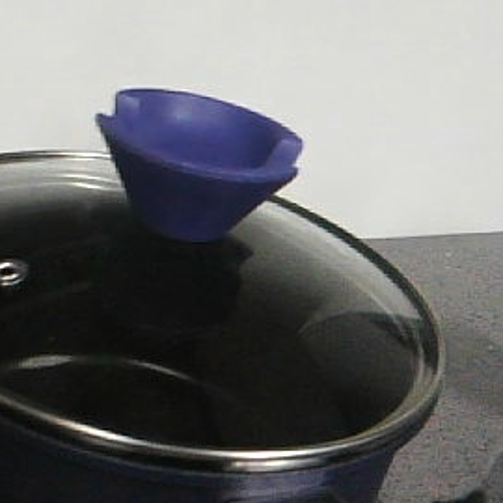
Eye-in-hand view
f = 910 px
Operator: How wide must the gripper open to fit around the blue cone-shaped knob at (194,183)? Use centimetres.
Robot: I'd put it at 4.5cm.
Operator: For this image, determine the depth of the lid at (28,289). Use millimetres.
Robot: I'd say 239mm.
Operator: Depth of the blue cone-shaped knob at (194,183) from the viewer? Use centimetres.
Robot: It's about 22.7cm away.
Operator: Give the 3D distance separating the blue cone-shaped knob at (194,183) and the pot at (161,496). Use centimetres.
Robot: ~7.6cm
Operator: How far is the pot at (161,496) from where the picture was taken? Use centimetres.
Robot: 20.8cm, roughly.
